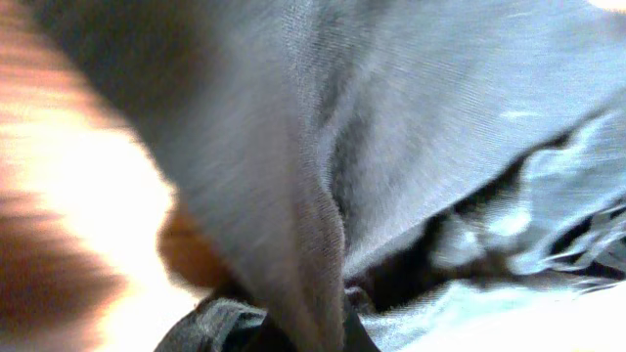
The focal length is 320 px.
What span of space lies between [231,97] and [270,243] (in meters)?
0.049

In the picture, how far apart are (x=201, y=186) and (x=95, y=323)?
6.7 cm

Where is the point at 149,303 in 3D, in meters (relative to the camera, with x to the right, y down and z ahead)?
(-0.061, 0.047, 0.117)

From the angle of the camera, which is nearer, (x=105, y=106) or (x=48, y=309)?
(x=105, y=106)

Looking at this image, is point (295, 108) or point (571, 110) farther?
point (571, 110)

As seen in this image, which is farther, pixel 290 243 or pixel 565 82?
pixel 565 82

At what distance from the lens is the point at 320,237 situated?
4.43 inches

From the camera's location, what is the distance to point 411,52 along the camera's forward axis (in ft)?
0.384

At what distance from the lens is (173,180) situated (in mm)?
96

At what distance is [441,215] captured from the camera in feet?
0.564

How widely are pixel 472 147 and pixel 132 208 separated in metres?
0.143

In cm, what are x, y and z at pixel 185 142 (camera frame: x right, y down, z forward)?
(-3.7, -1.0, 9.2)

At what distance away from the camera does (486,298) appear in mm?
225

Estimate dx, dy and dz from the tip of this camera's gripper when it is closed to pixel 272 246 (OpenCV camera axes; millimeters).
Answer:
(-13, -10, 12)

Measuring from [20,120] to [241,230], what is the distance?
0.211 feet

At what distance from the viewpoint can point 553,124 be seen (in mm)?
164

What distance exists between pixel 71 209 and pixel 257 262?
0.183ft

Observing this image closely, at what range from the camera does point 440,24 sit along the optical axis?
0.113m

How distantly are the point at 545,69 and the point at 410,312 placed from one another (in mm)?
146

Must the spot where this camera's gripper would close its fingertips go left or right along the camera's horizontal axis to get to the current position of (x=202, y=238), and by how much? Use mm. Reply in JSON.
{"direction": "left", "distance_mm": 37}

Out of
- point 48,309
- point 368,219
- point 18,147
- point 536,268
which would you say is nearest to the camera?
point 18,147

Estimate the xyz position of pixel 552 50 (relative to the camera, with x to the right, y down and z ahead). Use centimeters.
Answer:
(10.5, -5.6, 13.9)

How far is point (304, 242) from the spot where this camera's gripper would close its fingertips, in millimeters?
17

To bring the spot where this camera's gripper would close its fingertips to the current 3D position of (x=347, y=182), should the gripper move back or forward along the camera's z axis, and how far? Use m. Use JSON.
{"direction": "forward", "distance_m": 0.037}

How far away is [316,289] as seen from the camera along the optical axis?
0.288 ft

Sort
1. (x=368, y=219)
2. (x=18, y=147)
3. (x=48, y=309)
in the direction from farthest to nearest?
1. (x=368, y=219)
2. (x=48, y=309)
3. (x=18, y=147)

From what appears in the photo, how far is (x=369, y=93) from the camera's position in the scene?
0.120m
